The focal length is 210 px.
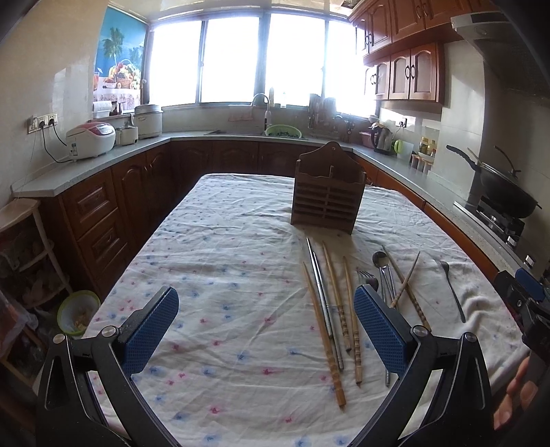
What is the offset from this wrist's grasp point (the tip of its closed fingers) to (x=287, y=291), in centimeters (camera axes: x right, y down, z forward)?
(3.3, 6.1, 16.7)

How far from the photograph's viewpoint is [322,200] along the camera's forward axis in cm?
43.5

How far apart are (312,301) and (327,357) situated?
0.09 meters

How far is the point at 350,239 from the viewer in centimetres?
43.4

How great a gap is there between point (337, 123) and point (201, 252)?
1.86 metres

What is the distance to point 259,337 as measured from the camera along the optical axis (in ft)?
0.75

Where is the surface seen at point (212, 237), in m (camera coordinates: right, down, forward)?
(-0.101, 0.024, 0.406)

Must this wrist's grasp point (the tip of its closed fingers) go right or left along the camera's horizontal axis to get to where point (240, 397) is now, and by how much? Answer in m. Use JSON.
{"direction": "left", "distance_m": 0.024}

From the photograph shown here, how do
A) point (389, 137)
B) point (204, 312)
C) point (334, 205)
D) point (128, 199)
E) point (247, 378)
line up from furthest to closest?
1. point (389, 137)
2. point (128, 199)
3. point (334, 205)
4. point (204, 312)
5. point (247, 378)

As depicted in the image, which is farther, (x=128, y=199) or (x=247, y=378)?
(x=128, y=199)

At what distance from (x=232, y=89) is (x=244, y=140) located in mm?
961

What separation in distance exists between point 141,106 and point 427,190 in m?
2.05

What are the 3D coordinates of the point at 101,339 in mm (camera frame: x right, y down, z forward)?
(-61, 43, 53)

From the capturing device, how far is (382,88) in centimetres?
132.1

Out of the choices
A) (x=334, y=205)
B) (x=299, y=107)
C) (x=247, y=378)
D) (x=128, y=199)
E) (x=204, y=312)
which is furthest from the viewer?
(x=299, y=107)

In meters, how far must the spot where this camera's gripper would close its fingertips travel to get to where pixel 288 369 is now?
0.14

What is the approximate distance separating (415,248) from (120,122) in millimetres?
2198

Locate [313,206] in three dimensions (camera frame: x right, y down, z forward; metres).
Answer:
(0.104, -0.042, 0.444)

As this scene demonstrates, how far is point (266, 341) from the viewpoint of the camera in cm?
22.3

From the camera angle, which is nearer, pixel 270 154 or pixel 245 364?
pixel 245 364

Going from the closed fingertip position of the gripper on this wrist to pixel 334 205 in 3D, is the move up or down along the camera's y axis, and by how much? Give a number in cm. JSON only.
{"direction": "up", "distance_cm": 7.7}

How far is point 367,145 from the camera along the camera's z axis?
5.736 feet

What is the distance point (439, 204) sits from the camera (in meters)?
0.58

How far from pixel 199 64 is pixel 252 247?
2.38 meters

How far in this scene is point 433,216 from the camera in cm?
62.0

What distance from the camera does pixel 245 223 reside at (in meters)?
0.46
